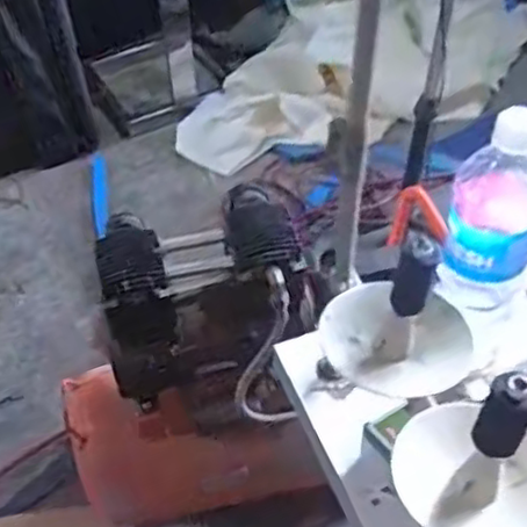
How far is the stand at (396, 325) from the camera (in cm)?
58.3
